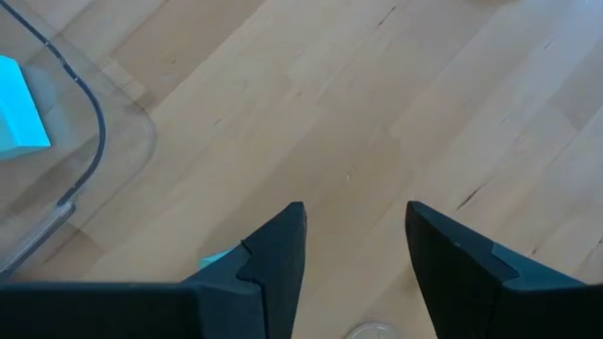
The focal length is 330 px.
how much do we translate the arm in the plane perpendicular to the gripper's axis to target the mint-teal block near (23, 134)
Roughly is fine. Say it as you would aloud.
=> left: twenty centimetres, then up: zero centimetres
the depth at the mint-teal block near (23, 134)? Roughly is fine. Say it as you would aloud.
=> twenty centimetres
